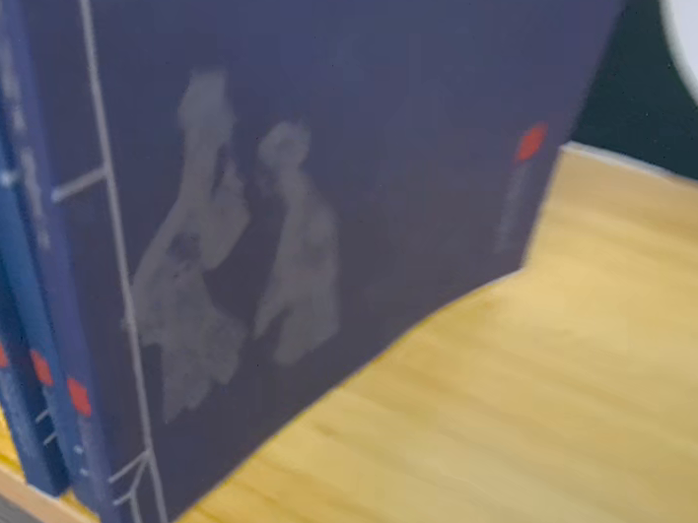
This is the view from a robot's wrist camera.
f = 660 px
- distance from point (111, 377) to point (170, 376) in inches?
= 0.5
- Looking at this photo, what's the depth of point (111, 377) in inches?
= 3.8
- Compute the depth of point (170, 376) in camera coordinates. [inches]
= 4.2
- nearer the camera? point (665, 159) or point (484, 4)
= point (484, 4)
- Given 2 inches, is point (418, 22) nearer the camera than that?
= no
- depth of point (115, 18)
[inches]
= 3.1
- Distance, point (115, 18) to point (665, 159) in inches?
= 12.6
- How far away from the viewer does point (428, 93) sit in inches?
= 5.4
